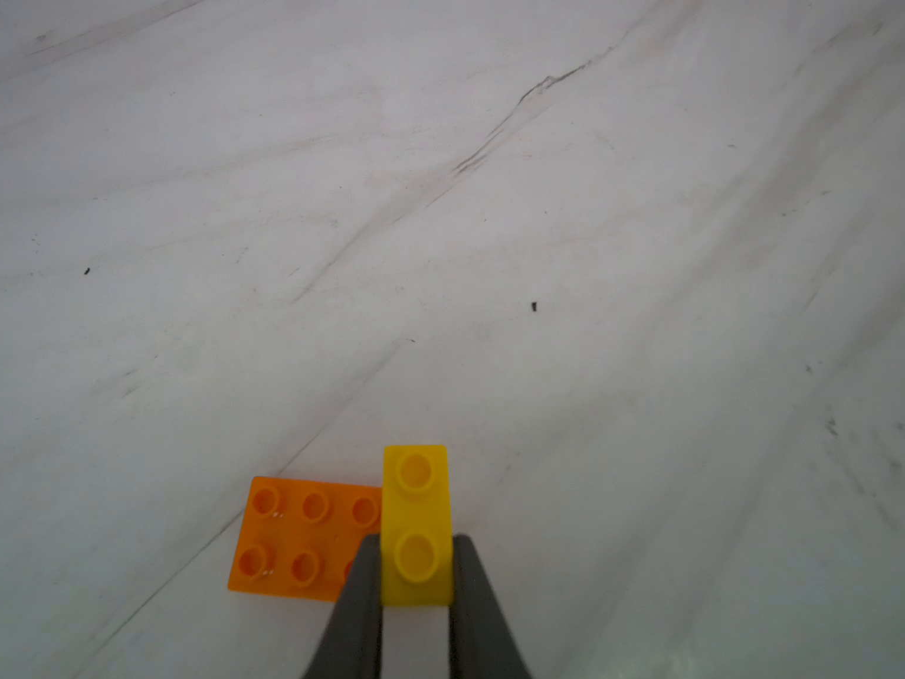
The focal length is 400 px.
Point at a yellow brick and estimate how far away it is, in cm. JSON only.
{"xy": [414, 483], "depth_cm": 8.6}
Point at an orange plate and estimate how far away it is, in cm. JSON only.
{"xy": [308, 522], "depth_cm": 12.0}
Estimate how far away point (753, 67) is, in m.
0.242
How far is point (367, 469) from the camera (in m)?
0.144
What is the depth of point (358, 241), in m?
0.189
